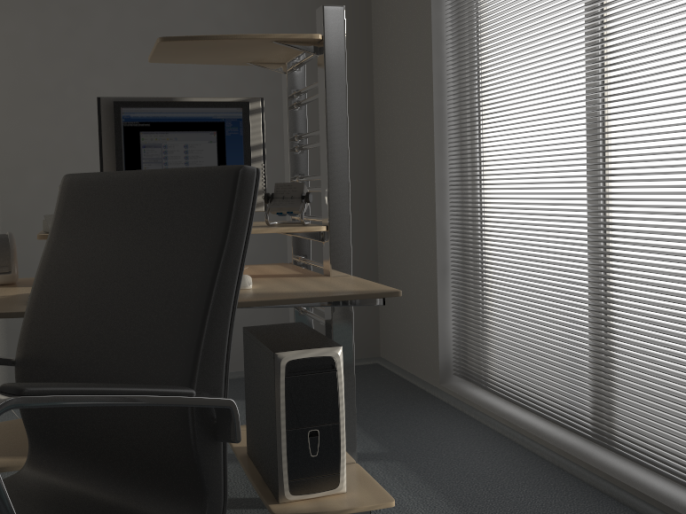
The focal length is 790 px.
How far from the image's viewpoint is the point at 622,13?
2.48m

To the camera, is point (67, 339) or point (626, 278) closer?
point (67, 339)

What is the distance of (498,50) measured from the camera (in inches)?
135

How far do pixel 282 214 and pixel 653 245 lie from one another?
1147mm

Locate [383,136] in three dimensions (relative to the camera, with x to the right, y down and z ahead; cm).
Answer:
(22, -67, 430)

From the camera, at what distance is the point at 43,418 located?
4.71 ft

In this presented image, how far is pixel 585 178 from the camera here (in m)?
2.88

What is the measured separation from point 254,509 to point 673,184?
1.63 metres

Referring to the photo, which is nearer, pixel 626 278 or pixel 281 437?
pixel 281 437

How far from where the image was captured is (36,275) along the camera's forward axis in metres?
1.50

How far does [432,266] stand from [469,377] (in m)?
0.55

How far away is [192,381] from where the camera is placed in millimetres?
1187

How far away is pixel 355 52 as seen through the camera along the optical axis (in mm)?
4356

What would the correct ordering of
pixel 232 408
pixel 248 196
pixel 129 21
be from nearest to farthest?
pixel 232 408
pixel 248 196
pixel 129 21

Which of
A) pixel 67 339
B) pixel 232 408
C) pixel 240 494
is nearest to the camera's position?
pixel 232 408

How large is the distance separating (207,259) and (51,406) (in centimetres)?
36

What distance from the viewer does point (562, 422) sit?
9.52 feet

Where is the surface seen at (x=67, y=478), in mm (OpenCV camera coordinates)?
(-481, 388, 1414)

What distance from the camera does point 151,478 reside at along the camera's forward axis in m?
1.29

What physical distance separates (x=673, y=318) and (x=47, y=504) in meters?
1.79

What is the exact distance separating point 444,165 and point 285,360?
1813mm

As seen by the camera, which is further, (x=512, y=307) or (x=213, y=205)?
(x=512, y=307)

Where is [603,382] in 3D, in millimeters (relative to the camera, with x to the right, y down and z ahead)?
(883, 424, 2651)
